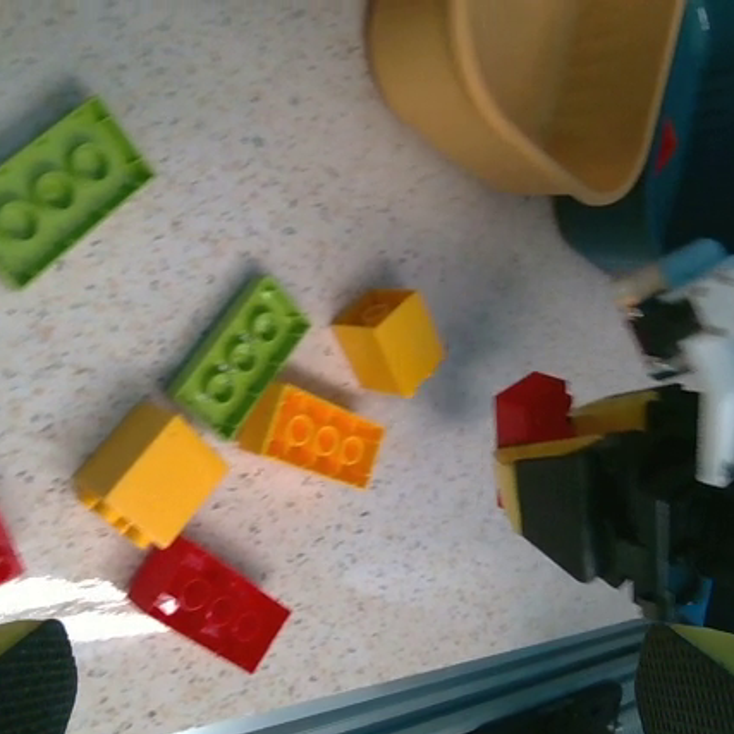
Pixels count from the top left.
Picture-wise, does getting the green brick seen at column 33, row 207 to the square yellow brick seen at column 152, row 473 require moving it down or up?

down

relative to the square yellow brick seen at column 152, row 473, is the green brick seen at column 33, row 207 left or right in the picture?

left

